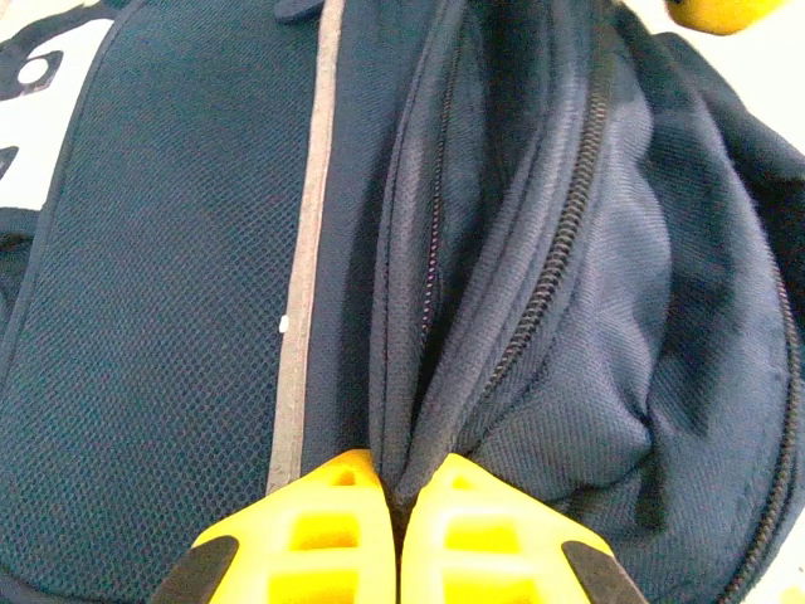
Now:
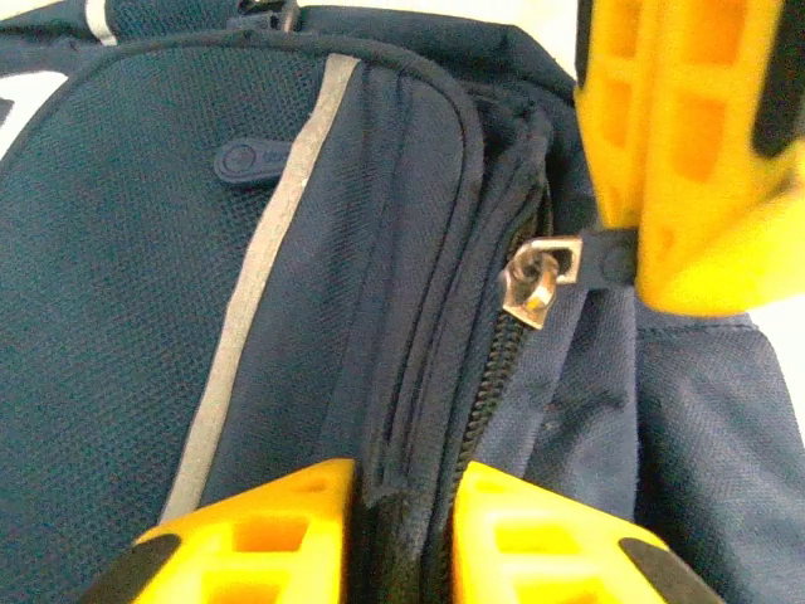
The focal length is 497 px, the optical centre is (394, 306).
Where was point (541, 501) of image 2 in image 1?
on the gripper
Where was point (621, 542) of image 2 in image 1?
on the gripper
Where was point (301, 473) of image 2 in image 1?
on the gripper
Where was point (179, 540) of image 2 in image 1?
on the gripper
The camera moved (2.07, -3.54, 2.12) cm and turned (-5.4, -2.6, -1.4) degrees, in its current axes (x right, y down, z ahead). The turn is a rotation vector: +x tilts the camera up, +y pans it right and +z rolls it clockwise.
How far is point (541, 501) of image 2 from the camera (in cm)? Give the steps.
In image 1: it moves with the camera, so can't triangulate
Depth by eye: about 7.4 cm
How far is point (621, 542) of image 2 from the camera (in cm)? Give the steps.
In image 1: it moves with the camera, so can't triangulate
Depth by eye: about 6.3 cm
